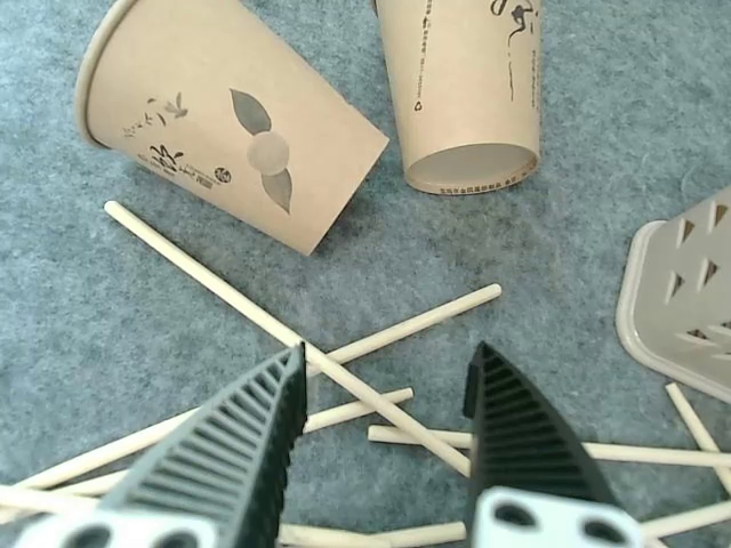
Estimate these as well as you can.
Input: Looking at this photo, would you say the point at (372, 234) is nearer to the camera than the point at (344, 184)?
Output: No
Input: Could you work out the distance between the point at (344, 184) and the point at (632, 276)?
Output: About 128 mm apart.
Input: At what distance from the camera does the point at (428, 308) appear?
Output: 195 mm.
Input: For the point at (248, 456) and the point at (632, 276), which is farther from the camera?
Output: The more distant is the point at (632, 276).
